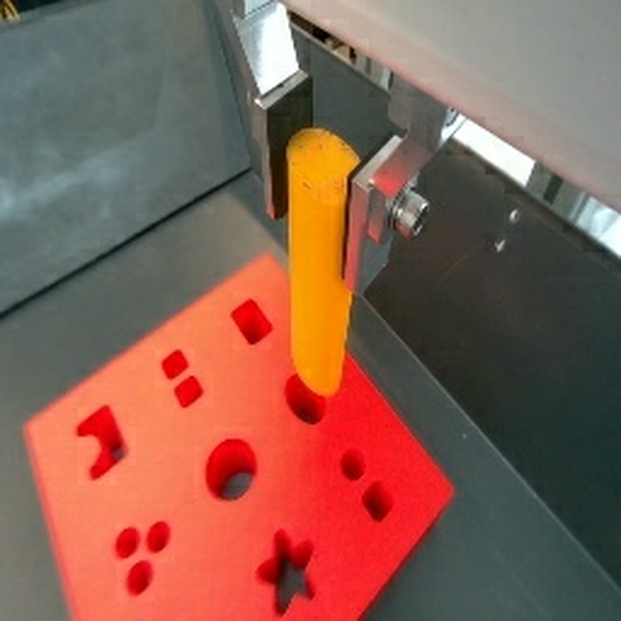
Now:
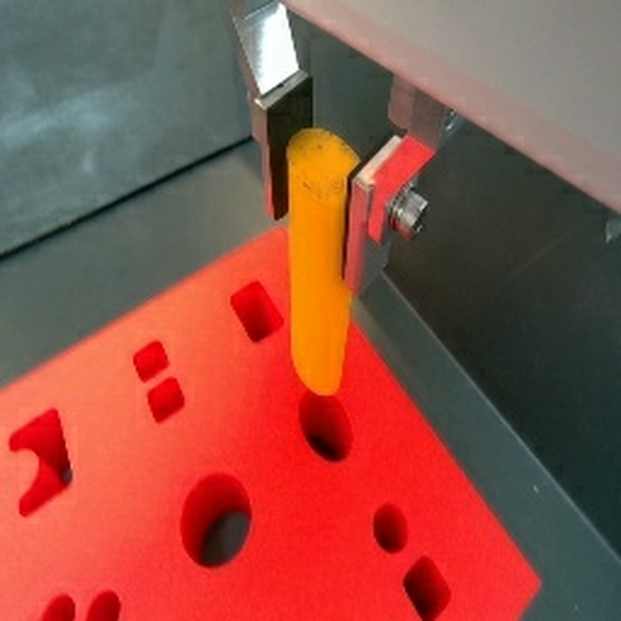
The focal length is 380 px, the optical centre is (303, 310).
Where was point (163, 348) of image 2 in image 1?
[183, 354]
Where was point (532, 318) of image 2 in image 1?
[457, 310]
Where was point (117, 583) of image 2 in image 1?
[166, 516]
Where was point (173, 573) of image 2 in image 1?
[204, 507]
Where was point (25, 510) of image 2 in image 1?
[93, 476]
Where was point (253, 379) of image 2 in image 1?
[252, 371]
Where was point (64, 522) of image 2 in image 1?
[123, 481]
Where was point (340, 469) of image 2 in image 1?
[317, 428]
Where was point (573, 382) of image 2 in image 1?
[486, 354]
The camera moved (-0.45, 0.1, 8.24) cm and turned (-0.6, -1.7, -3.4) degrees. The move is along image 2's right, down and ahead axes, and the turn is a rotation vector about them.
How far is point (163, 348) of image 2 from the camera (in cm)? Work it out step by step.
In image 1: (183, 354)
Lens distortion: small, but non-square pixels can throw off triangulation
Depth by eye ≈ 23.8 cm
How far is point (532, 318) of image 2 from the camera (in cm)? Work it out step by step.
In image 1: (457, 310)
Lens distortion: small
Without the rotation = (457, 310) rotated by (0.6, 1.7, 3.4) degrees = (470, 316)
Shift in x = 470 - 532 = -62 px
Pixels from centre = 470 - 303 = 167 px
Depth = (focal length × move right - pixels from centre × move ahead) / shift = (380 × (-0.45) - 167 × 8.24) / (-62) = (-171 - 1376.08) / (-62) = -1547.08 / (-62) = 25.0 cm
